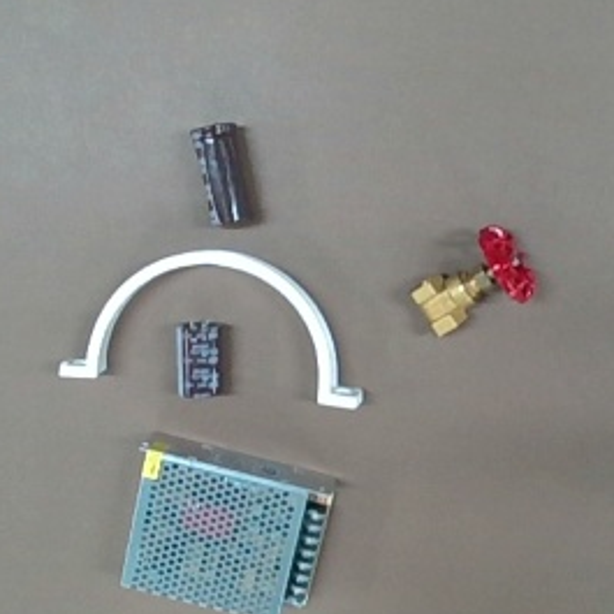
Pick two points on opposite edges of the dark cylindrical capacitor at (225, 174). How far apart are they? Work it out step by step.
Actual span ≈ 6.3 cm
Opposite edges: (214, 126), (237, 226)
Span in the image = √((237 − 214)² + (226 − 126)²) = 103 px
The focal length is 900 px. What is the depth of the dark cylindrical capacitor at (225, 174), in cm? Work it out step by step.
Distance = focal length × actual span / span in the image = 900 × 6.3 / 103 = 55.0 cm
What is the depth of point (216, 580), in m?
0.602
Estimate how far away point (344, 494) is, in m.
0.619
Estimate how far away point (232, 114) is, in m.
0.575
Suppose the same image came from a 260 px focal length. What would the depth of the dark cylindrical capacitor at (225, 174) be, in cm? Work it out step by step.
Distance = focal length × actual span / span in the image = 260 × 6.3 / 103 = 15.9 cm
